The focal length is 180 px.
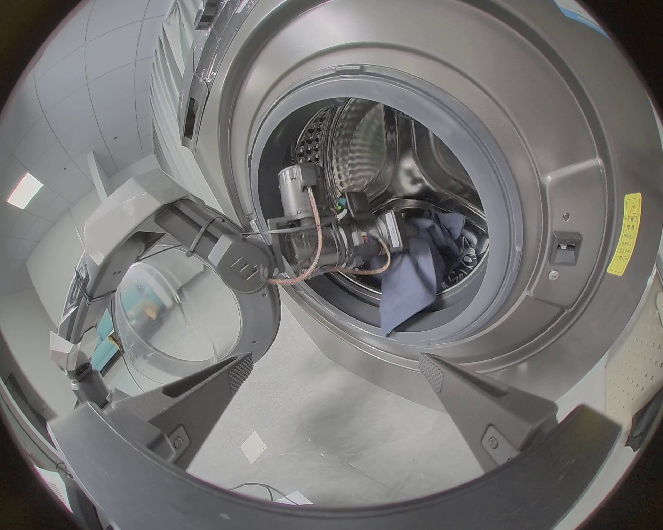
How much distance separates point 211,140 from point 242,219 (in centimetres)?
15.1

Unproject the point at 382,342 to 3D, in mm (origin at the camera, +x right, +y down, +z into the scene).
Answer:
(83, 128, 275)

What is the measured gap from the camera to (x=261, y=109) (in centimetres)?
14.3

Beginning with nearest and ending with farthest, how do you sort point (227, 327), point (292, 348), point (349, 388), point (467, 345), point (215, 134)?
point (467, 345) → point (215, 134) → point (227, 327) → point (349, 388) → point (292, 348)

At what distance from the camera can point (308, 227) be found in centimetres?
19.0

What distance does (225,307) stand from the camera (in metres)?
0.328

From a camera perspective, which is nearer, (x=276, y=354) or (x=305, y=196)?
(x=305, y=196)

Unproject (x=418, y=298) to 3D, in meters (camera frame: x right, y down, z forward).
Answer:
(0.117, 0.047, 0.227)

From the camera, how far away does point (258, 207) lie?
251mm

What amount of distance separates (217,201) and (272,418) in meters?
0.677

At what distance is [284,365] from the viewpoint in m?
0.658

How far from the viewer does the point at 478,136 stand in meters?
0.066

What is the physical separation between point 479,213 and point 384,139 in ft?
0.854

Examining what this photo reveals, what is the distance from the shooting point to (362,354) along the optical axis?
0.356 m

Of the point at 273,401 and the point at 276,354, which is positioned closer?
the point at 273,401

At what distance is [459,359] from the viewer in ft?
0.596

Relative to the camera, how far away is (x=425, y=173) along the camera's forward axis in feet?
1.060

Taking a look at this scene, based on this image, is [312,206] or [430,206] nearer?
[312,206]

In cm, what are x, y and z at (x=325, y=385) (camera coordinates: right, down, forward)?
(-2.2, 40.3, 52.6)

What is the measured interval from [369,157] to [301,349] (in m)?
0.723

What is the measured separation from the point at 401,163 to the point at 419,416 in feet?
1.998

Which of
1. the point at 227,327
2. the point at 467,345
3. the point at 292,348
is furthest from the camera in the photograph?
the point at 292,348

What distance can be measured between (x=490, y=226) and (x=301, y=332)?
80.7 cm
